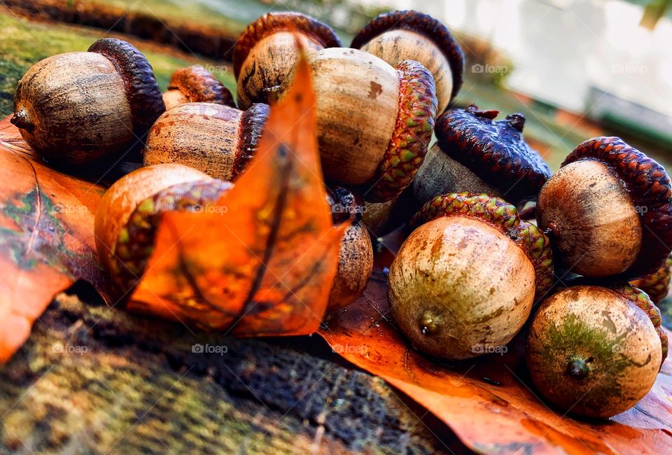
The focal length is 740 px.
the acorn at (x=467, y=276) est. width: 2 cm
